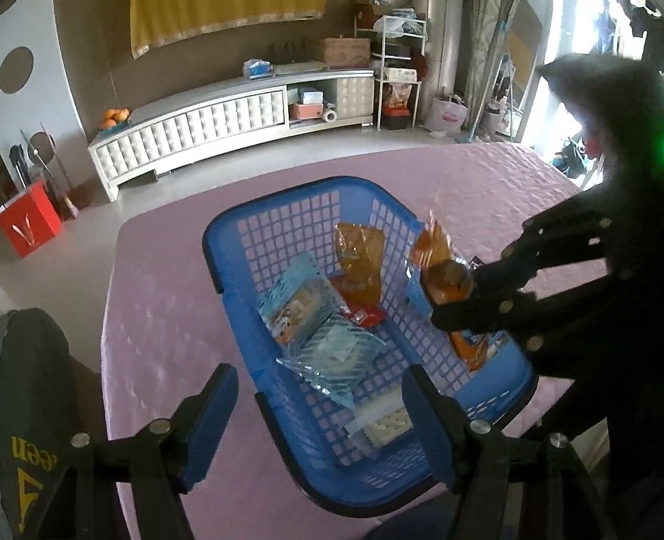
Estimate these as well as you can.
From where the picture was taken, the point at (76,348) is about 71.2 cm away.
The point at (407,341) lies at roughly 29.9 cm from the camera.
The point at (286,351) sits 27.8 cm from the camera.
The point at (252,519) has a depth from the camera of 17.9 cm.
